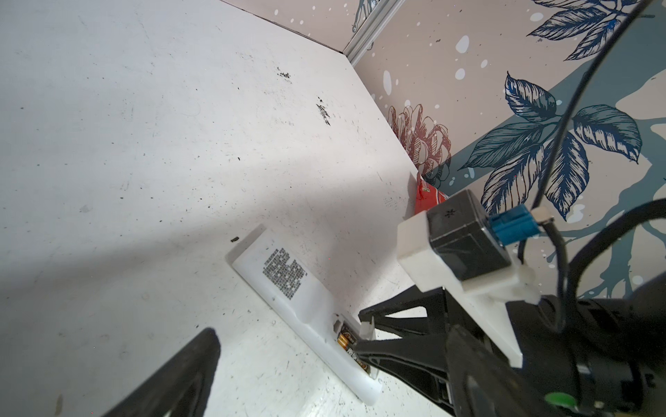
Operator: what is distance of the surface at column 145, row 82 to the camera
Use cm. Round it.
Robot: 24 centimeters.
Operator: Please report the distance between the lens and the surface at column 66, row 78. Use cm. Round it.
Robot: 19 centimeters.
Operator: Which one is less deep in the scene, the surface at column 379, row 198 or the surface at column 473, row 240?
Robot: The surface at column 473, row 240.
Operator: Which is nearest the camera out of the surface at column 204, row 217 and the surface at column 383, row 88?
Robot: The surface at column 204, row 217.
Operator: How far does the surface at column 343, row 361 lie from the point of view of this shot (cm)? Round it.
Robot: 21 centimeters.
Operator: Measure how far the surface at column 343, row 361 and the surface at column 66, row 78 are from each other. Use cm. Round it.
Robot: 33 centimeters.
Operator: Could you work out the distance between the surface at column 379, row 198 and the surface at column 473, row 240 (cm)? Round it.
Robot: 33 centimeters.
